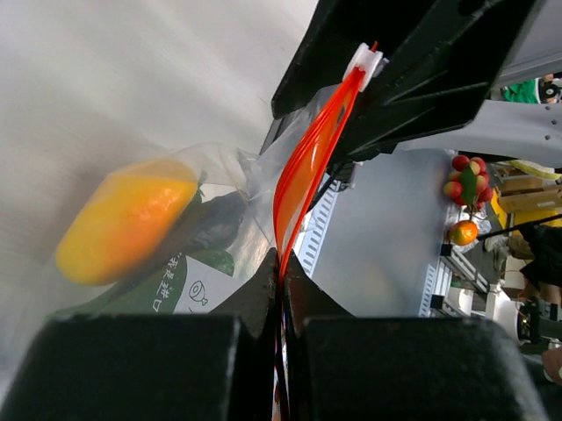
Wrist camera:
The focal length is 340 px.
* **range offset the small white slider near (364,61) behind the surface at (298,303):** 5.1 centimetres
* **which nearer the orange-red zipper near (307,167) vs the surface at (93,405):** the surface at (93,405)
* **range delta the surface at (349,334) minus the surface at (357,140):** -12.5 centimetres
